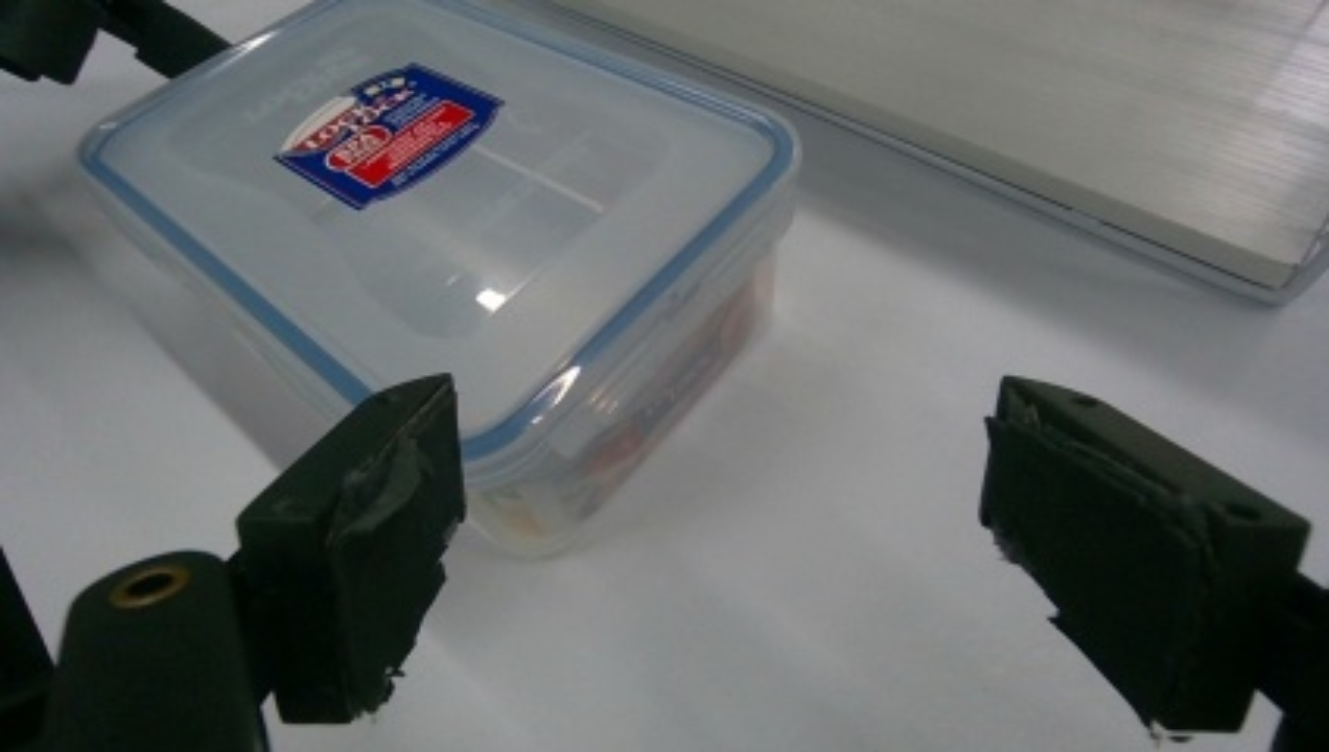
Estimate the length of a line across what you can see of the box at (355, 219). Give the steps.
True size: about 20.1 cm
Edge pixels: (106, 122), (725, 364)
Size in the image = sqrt((725 - 106)^2 + (364 - 122)^2) = 665 px
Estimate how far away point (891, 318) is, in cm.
21.7
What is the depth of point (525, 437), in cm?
13.1
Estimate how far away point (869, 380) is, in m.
0.205
